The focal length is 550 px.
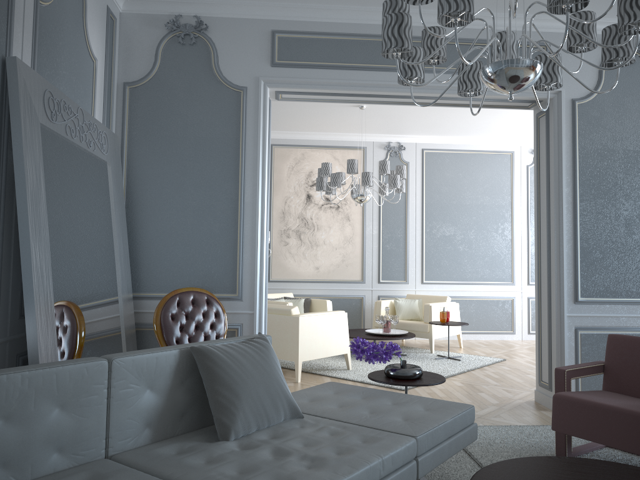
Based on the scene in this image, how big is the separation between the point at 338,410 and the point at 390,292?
16.9ft

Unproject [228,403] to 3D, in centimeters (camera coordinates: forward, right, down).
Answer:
(196, -32, 61)

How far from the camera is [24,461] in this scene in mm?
1560

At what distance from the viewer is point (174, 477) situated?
1.60m

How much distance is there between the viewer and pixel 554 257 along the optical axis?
12.7 feet

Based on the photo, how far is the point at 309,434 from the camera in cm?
202

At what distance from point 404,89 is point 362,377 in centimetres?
246

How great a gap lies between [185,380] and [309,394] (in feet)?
2.57

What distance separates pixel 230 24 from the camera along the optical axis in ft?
12.4

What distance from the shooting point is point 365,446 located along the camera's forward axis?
1.88m

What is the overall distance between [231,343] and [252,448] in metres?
0.47

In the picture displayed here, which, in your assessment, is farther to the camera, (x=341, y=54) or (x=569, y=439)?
(x=341, y=54)

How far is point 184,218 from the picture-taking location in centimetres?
368

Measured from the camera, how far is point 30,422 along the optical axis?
5.17ft

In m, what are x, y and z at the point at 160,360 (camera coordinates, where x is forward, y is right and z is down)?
(1.94, -0.56, 0.46)

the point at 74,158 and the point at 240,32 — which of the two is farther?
the point at 240,32

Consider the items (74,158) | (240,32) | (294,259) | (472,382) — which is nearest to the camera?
(74,158)

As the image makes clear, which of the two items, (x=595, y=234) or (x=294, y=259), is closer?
(x=595, y=234)

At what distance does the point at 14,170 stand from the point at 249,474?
147cm

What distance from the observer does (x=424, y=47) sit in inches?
98.4

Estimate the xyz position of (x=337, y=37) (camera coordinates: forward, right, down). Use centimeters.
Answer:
(382, 12, -133)

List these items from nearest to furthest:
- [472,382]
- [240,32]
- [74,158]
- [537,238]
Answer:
[74,158] → [240,32] → [537,238] → [472,382]

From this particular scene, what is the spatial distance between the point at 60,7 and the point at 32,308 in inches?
60.6
